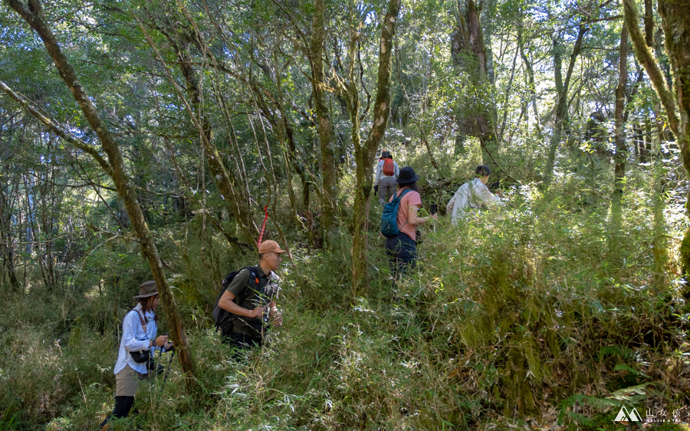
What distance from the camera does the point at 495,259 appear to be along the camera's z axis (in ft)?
10.5

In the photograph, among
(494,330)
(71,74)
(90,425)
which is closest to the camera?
(494,330)

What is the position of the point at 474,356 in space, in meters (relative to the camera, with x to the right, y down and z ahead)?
(1.01, 1.10, 3.18)

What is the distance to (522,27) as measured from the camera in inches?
416

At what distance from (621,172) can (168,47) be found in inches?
288

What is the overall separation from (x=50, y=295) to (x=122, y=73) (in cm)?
542

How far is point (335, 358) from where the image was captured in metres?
3.74

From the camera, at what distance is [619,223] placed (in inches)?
130

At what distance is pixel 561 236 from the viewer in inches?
128

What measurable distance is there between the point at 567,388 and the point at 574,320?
1.56ft

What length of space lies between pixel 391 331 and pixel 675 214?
96.6 inches

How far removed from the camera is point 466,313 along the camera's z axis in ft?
10.3

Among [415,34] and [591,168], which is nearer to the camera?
[591,168]

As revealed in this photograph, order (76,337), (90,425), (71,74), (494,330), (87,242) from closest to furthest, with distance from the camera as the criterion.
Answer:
(494,330) < (71,74) < (90,425) < (76,337) < (87,242)

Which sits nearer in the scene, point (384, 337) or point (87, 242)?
point (384, 337)

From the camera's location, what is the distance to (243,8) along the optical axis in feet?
26.9

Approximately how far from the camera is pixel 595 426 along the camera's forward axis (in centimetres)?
256

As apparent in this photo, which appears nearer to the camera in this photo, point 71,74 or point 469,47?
point 71,74

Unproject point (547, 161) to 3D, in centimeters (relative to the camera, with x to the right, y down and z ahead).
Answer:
(352, -94, 711)

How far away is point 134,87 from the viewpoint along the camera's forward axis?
13.2 meters

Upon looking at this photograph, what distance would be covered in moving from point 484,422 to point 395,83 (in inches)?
652

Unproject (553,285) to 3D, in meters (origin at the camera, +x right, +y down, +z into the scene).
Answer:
(1.47, 0.49, 2.88)

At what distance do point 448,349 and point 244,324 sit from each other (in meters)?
1.99
